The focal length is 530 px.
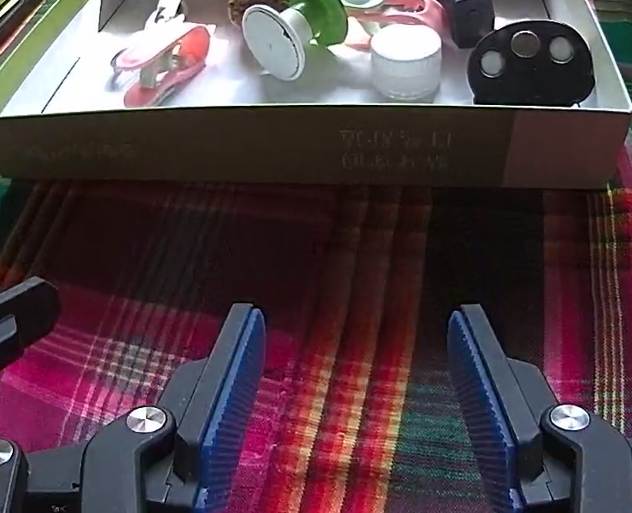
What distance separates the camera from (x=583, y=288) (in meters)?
0.142

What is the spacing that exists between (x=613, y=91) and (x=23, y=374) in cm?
21.4

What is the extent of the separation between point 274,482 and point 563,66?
16.3cm

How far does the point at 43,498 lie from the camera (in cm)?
7.0

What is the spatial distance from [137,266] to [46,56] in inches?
5.11

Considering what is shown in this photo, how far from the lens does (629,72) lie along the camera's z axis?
0.187 metres

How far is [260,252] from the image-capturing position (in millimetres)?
167

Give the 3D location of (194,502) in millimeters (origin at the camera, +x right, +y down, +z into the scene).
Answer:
(-18, 37, 72)

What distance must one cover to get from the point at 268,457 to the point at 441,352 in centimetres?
5.5

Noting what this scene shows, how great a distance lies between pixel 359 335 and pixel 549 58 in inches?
4.63

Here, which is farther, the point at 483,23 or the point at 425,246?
the point at 483,23

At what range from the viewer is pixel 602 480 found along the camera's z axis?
6.4 cm

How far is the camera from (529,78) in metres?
0.167

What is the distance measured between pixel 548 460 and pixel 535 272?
0.084m

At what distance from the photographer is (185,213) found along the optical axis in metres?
0.180

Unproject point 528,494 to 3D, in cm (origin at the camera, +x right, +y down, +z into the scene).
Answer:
(3.1, 3.7, 6.9)

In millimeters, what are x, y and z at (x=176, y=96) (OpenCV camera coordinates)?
(-61, -68, 213)

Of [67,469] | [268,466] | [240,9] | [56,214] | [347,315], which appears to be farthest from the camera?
[240,9]

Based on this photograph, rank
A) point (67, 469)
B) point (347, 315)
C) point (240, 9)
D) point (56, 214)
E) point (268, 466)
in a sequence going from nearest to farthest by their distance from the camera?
1. point (67, 469)
2. point (268, 466)
3. point (347, 315)
4. point (56, 214)
5. point (240, 9)

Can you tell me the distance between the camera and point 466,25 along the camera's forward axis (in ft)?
0.632

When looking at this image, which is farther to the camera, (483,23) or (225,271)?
(483,23)

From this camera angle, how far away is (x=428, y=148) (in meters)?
0.151
